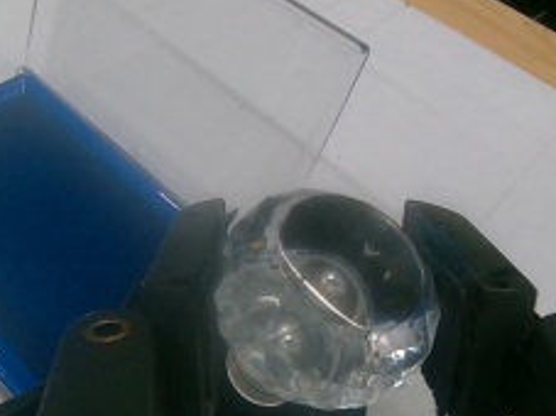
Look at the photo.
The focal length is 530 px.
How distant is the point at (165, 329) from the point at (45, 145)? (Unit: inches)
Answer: around 6.3 in
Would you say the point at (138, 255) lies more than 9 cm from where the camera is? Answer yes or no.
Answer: yes
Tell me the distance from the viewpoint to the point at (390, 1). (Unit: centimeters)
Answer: around 34.4 cm
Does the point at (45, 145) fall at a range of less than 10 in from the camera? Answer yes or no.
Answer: yes
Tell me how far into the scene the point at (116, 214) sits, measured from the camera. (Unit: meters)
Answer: around 0.194 m
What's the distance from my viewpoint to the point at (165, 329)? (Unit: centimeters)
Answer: around 7.4 cm
